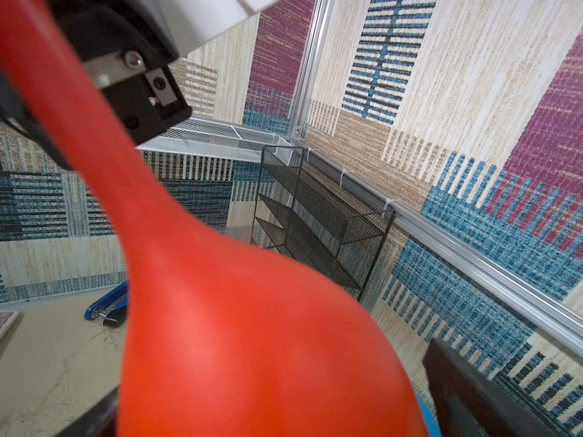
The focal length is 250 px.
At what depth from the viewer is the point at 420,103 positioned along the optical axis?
0.421 m

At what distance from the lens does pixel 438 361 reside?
3.34 inches

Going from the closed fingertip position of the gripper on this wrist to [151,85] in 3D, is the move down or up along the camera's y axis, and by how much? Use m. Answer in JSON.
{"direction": "up", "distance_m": 0.114}

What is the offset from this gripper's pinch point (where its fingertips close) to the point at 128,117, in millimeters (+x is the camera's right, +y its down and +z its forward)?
(-87, -97, 34)

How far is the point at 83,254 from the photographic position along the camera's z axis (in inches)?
24.47

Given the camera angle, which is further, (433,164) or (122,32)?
(433,164)

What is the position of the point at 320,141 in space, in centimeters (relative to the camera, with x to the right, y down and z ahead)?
(8.0, -19.5, 65.5)

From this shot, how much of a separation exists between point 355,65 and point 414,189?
299 millimetres

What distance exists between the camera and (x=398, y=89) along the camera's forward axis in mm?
455

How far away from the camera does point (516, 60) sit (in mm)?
307

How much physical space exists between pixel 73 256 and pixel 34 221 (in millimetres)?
105

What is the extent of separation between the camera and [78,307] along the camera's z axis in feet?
1.849

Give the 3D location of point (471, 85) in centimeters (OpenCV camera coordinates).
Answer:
(27.3, -18.8, 35.3)

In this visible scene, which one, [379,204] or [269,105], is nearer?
[379,204]

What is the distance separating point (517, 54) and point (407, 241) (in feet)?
0.998

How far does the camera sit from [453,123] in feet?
1.246

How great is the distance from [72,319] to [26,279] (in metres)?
0.162

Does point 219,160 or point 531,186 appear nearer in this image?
point 531,186

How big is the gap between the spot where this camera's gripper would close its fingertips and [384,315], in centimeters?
49.7

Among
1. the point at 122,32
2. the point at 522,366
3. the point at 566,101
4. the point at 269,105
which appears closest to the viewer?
the point at 122,32

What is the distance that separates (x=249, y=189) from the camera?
76.4 centimetres

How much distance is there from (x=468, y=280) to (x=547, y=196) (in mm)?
156

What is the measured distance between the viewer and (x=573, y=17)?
26.1 cm

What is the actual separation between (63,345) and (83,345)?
1.26 inches

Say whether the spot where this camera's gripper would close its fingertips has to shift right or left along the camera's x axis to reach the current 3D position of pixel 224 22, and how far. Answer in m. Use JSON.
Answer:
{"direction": "left", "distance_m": 0.042}

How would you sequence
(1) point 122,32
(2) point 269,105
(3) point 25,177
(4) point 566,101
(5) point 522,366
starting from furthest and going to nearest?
1. (2) point 269,105
2. (3) point 25,177
3. (5) point 522,366
4. (4) point 566,101
5. (1) point 122,32

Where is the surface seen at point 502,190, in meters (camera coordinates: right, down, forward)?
(0.304, -0.038, 0.334)
